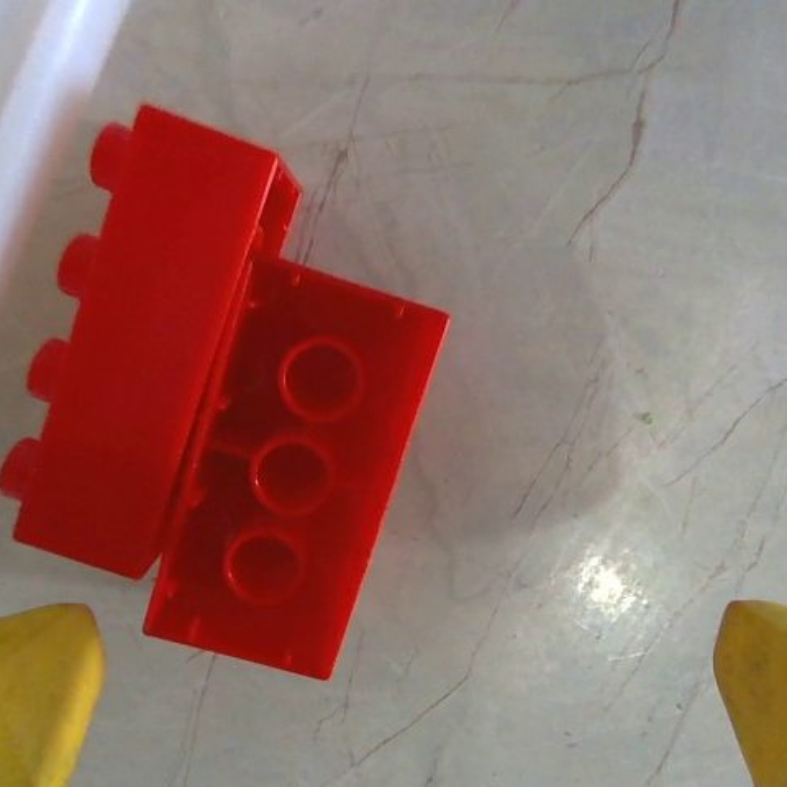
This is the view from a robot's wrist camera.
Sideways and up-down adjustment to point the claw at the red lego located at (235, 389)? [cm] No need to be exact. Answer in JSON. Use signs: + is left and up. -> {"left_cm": 3, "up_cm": 3}
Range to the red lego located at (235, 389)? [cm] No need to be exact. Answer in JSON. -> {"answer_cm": 10}
